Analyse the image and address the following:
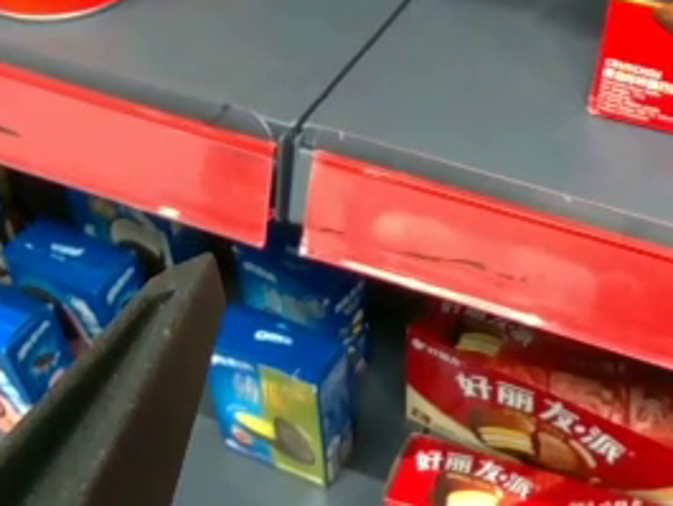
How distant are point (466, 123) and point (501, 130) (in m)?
0.014

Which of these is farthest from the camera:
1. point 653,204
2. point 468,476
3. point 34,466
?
point 468,476

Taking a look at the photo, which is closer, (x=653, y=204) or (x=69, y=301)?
(x=653, y=204)

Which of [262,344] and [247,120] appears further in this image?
[262,344]

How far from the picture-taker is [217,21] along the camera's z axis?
0.384m

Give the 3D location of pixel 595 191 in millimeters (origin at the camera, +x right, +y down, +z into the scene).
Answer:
(93, -22, 289)

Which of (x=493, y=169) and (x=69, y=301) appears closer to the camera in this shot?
(x=493, y=169)

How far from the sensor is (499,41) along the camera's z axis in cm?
36.7

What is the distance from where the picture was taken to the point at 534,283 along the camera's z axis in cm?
29.2

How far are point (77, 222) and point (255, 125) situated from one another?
1.479ft

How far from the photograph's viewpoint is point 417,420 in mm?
694

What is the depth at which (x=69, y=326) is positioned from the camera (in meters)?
0.684

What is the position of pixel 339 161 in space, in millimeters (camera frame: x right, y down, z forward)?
(2, -34, 316)

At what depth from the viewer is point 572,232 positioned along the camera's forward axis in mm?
281

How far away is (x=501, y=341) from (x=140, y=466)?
1.762 ft

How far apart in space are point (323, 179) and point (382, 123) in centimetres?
3.2

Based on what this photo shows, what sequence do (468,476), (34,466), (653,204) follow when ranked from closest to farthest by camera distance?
(34,466) → (653,204) → (468,476)

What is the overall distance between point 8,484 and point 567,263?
0.751 ft

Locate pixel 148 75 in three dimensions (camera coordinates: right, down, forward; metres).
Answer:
(-0.072, -0.070, 0.355)

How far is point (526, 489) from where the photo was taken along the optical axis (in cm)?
53.0

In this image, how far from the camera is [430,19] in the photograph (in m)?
0.381

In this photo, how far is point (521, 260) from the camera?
29.1cm

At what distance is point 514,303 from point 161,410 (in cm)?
21.2
